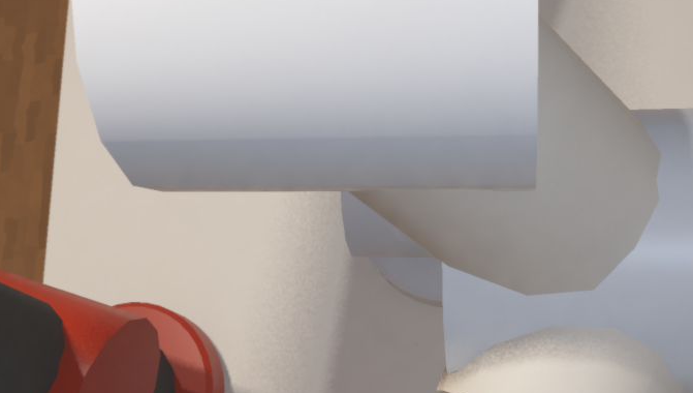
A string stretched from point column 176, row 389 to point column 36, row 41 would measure 1.038 metres.
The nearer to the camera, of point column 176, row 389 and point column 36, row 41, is point column 176, row 389.
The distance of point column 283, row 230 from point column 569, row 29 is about 0.268 metres.
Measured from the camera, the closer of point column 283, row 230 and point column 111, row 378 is point column 111, row 378.
